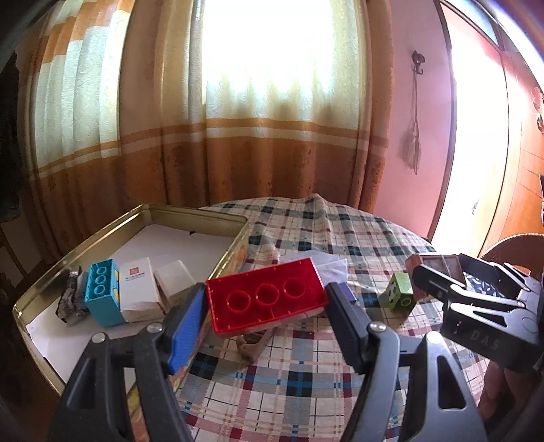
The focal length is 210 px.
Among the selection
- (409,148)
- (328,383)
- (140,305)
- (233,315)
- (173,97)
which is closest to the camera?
(233,315)

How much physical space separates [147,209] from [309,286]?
0.30 metres

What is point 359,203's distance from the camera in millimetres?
668

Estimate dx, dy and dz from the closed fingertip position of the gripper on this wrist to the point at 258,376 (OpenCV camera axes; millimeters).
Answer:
(-6, 84, 12)

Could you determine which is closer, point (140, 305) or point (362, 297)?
point (140, 305)

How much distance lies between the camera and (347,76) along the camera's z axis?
498 millimetres

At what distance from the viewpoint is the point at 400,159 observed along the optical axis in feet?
2.34

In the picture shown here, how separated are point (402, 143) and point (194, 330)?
95.0cm

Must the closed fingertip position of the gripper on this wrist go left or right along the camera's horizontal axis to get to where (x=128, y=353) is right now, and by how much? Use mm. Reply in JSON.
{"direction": "left", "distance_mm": 54}

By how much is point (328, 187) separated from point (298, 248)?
470 millimetres

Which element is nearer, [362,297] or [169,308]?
[169,308]

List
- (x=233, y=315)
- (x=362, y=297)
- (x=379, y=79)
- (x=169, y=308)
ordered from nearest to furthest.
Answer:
(x=233, y=315)
(x=169, y=308)
(x=362, y=297)
(x=379, y=79)

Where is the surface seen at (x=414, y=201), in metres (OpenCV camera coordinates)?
(0.706, -0.149, 0.797)

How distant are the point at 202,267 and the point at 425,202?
1.05 m

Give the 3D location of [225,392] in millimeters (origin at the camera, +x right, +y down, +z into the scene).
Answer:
(-32, 126, 126)

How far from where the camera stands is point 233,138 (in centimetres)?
63.5

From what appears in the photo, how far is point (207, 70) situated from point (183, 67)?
10.4 cm

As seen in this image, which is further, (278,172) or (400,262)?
(278,172)

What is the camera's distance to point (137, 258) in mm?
248

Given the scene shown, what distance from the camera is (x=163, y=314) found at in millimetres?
170

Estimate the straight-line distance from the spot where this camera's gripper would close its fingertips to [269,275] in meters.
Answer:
0.02

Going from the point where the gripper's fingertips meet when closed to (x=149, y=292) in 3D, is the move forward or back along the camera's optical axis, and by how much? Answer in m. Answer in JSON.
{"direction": "forward", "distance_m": 0.038}

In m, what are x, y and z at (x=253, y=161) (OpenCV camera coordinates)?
(-0.040, -0.234, 0.655)

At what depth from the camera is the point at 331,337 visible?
0.18 meters

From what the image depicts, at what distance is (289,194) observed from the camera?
706 mm

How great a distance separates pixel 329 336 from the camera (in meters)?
0.18

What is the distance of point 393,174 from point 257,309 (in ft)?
2.94
